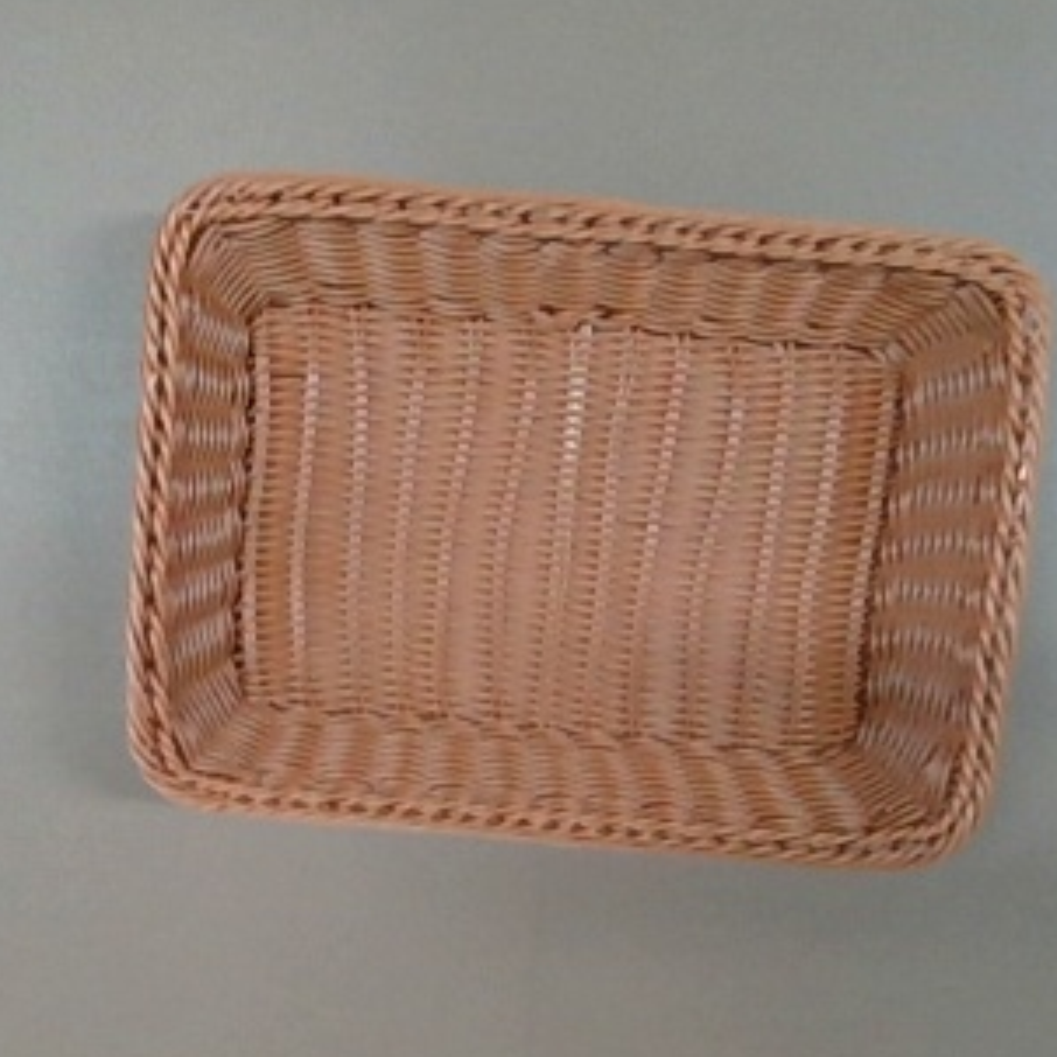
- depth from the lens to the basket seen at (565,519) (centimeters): 58.2
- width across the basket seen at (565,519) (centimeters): 34.3
